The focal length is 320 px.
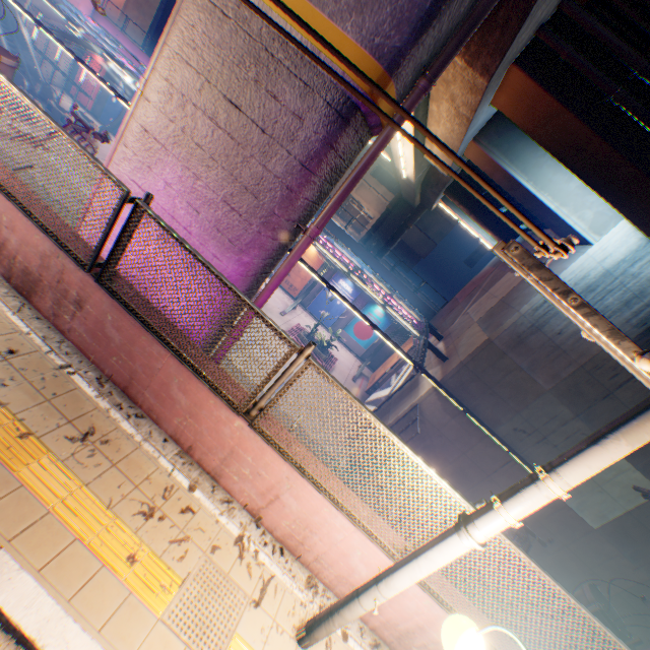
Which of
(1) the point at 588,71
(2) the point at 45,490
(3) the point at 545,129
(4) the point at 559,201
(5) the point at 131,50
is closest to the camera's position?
(2) the point at 45,490

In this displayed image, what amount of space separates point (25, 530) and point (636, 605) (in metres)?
22.7

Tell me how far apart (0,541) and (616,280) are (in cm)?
1655

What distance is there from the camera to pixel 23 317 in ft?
13.6

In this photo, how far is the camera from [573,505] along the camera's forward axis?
1412cm

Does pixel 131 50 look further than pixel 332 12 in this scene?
Yes

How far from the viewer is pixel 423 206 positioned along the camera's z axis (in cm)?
3241

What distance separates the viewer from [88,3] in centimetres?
2636

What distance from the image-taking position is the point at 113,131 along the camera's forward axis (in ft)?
94.6

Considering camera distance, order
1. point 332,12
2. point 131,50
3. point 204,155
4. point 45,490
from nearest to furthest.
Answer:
point 45,490, point 332,12, point 204,155, point 131,50

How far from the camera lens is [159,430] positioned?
4.21m

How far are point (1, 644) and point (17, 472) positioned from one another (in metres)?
1.25

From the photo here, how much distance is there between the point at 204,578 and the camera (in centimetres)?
336

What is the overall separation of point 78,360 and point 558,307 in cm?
523

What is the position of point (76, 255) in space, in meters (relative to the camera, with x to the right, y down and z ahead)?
(-3.00, -0.84, 3.93)

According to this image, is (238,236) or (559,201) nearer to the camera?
(238,236)

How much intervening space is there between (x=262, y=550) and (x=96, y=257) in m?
4.04

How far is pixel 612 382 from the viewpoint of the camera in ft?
41.5

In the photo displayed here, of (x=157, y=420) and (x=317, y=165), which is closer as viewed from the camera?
(x=157, y=420)

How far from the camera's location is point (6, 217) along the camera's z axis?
13.5ft

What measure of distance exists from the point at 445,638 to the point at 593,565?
18603 mm

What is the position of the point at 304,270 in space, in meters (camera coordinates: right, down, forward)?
(-1.74, -4.54, 27.17)

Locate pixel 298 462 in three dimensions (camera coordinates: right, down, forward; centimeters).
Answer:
(-31, 159, 376)
